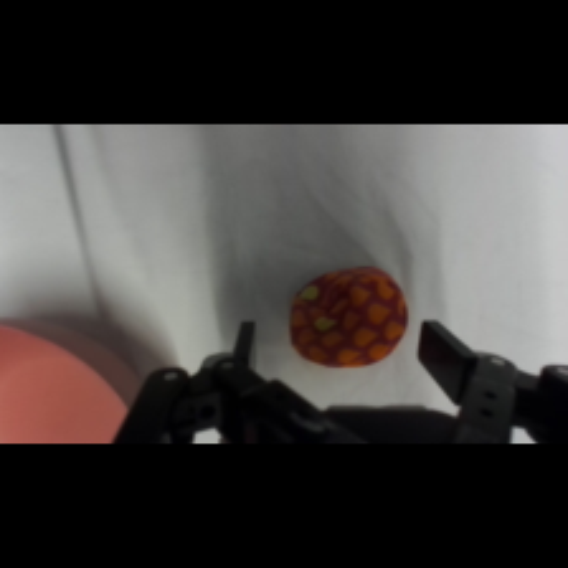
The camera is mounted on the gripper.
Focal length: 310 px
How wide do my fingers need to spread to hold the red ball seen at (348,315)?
6.4 centimetres
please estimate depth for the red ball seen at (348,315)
16.2 centimetres
